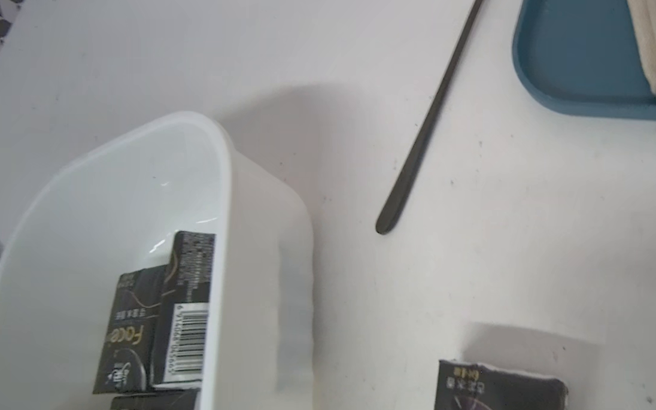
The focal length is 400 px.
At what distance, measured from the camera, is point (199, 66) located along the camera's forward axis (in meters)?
0.35

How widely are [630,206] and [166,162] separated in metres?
0.22

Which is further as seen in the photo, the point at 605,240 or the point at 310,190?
the point at 310,190

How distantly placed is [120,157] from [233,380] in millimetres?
137

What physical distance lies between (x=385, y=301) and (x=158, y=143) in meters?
0.13

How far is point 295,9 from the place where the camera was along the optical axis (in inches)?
11.79

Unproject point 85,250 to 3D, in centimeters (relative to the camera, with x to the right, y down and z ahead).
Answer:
(-14.1, 2.7, 28.9)

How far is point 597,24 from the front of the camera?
0.16 meters

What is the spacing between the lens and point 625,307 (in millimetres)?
126

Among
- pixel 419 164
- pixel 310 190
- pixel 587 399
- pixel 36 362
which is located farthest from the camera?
pixel 36 362

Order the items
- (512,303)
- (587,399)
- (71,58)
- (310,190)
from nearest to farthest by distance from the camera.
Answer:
1. (587,399)
2. (512,303)
3. (310,190)
4. (71,58)

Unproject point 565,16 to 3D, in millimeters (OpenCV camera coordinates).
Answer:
(110, -82, 167)

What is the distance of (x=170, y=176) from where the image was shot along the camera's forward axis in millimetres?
244

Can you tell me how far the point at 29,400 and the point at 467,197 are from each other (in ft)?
0.82

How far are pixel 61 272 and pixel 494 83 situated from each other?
26.9 centimetres

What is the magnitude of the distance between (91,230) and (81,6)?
0.33m

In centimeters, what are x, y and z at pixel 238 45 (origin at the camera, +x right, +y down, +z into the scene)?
(-6.0, -10.9, 32.6)

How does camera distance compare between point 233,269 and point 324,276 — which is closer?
point 233,269

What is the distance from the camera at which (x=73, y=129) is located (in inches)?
16.76

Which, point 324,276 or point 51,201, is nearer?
point 324,276

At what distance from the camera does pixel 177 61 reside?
0.37 m

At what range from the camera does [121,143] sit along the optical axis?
23.2 centimetres

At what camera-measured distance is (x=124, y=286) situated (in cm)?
27.1
